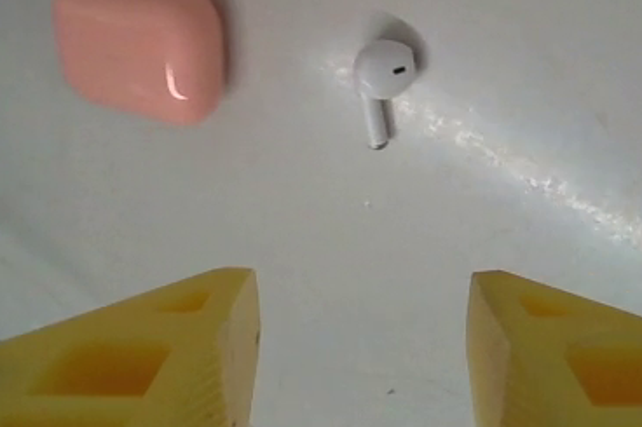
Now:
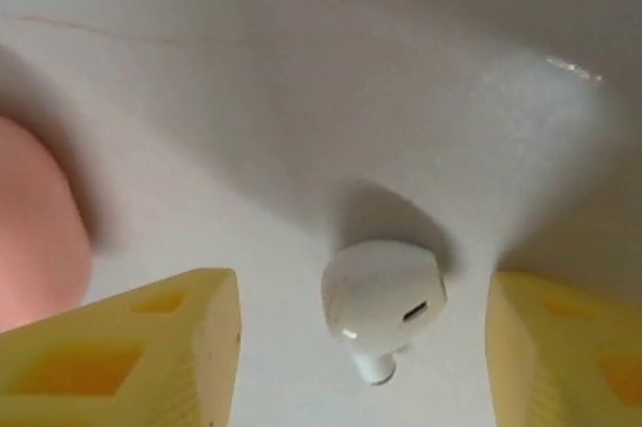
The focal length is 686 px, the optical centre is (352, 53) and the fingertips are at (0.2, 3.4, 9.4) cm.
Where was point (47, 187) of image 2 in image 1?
[212, 25]
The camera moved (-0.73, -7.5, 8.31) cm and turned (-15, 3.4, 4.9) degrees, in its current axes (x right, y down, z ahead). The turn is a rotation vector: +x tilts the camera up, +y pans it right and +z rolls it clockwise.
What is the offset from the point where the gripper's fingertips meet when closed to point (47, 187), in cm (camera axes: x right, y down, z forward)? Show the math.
Same point in image 1: (212, 25)
Lens distortion: small
Corrected for the turn = (212, 25) rotated by (15, -3.4, -4.9) degrees = (152, -148)
Parallax in y = -148 - 187 = -335 px
Pixels from centre = -148 - 53 = -201 px
Depth = (focal length * move down - pixels from centre * move ahead) / parallax = (686 * (-7.5) - (-201) * 8.31) / (-335) = (-5145 - (-1670.31)) / (-335) = -3474.69 / (-335) = 10.4 cm
Right of the camera = (x - centre x) * depth / focal length = (47 - 352) * 10.4 / 686 = -4.6 cm
Down from the camera = (y - centre y) * depth / focal length = (187 - 53) * 10.4 / 686 = 2.0 cm
From the fingertips = (right, down, depth) - fingertips = (-4.6, 2.0, 10.4) - (0.2, 3.4, 9.4) = (-4.8, -1.4, 1.0) cm
If I closed now, would that point be between the fingertips? maybe
